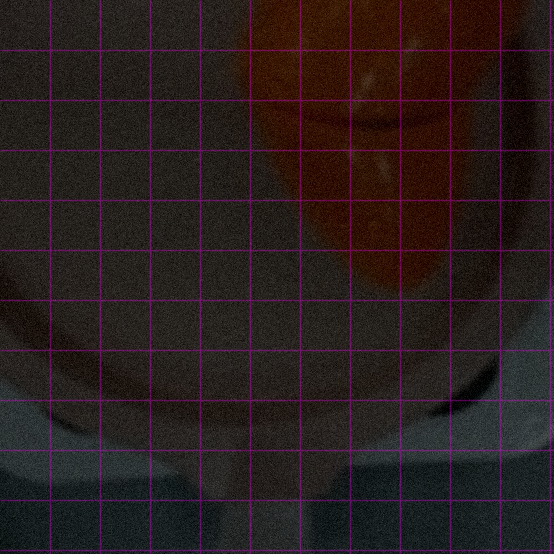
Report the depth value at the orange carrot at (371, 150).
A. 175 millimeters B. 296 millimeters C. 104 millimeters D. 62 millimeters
C.
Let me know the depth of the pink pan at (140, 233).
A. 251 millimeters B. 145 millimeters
B.
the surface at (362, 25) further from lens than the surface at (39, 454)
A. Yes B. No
B.
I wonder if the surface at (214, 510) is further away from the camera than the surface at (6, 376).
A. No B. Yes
B.
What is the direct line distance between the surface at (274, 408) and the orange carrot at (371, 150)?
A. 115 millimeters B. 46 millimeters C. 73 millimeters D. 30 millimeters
C.
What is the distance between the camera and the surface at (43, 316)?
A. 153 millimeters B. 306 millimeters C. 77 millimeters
A.
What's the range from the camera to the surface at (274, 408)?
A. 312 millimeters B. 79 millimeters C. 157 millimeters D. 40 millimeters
C.
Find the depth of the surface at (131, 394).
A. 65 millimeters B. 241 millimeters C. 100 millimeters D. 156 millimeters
D.
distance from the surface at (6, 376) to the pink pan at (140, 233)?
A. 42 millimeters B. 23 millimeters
A.
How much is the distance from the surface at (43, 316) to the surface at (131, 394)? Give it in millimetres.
25 millimeters
